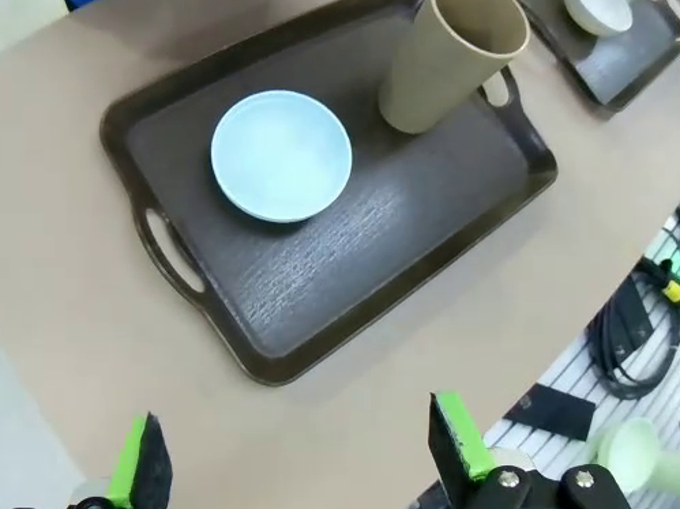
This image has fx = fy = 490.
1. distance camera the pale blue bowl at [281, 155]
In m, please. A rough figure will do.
0.42 meters
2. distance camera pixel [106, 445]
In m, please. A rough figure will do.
0.36 meters
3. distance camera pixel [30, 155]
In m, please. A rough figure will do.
0.39 meters
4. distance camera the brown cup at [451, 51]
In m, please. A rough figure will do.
0.34 meters
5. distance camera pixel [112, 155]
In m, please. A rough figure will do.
0.38 meters
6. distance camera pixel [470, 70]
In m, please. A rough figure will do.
0.35 meters
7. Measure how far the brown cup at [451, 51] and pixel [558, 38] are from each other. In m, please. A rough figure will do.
0.33 meters
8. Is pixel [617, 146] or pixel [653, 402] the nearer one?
pixel [617, 146]
